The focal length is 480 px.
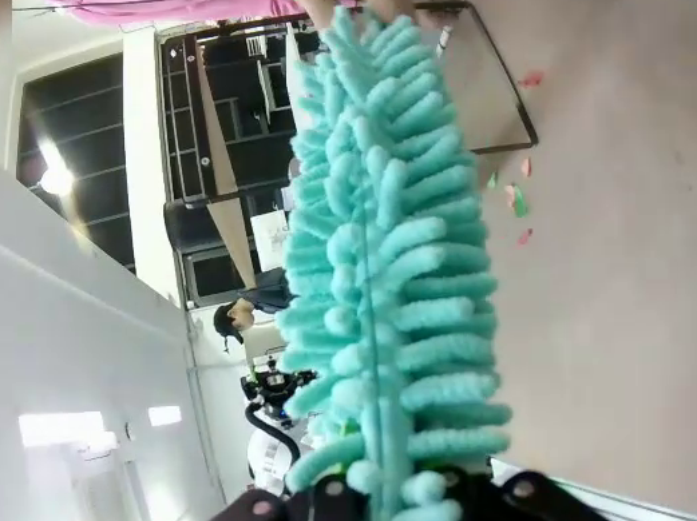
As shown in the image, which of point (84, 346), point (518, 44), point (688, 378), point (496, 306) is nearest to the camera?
point (688, 378)

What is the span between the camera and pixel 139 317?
4021mm

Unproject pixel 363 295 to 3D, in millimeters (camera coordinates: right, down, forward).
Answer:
(4, 9, 122)

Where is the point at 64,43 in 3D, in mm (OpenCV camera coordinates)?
(-3234, -2563, 4484)

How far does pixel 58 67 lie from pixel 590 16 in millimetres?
6051

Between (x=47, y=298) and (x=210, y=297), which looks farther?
(x=210, y=297)

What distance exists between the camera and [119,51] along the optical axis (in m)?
5.061

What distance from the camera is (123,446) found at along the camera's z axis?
303.8cm

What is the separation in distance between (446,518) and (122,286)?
416.1 cm

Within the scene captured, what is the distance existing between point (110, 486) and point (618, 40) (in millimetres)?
3362

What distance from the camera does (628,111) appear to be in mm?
332

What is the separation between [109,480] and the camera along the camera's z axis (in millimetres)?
2659

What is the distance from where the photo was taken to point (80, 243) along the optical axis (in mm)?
3143

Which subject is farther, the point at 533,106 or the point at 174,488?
the point at 174,488

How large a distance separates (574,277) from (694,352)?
171 mm

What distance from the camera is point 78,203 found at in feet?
16.200

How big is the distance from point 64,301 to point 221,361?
2.838 m

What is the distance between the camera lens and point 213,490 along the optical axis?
15.976ft

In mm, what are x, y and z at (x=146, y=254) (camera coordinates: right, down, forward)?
(-2184, -83, 4905)

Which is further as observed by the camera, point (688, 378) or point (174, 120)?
point (174, 120)

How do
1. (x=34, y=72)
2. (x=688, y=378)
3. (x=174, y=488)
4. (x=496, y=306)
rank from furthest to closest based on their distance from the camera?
(x=34, y=72) → (x=174, y=488) → (x=496, y=306) → (x=688, y=378)

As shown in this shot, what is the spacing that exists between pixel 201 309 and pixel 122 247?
3.801 ft

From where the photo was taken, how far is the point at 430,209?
0.131 metres
